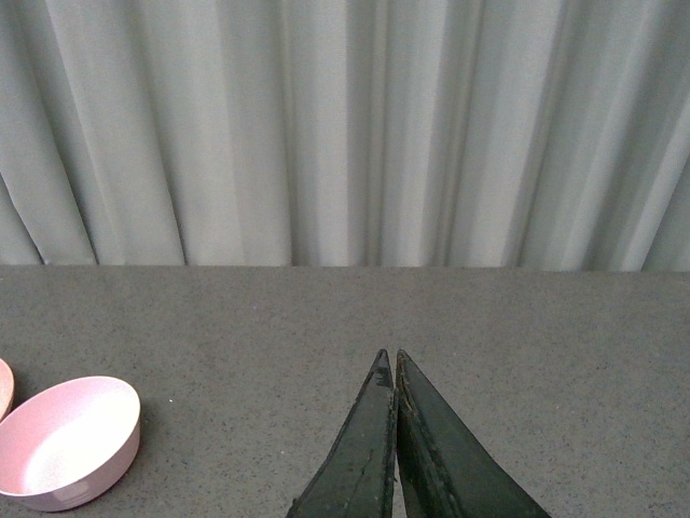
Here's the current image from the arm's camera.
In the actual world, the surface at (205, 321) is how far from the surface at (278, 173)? roughly 23.5 cm
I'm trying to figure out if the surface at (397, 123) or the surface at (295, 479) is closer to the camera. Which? the surface at (295, 479)
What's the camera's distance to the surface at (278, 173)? roughly 63.1 cm
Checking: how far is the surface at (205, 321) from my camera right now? roughly 57.8 cm
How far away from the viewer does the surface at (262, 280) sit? roughly 66.6 cm
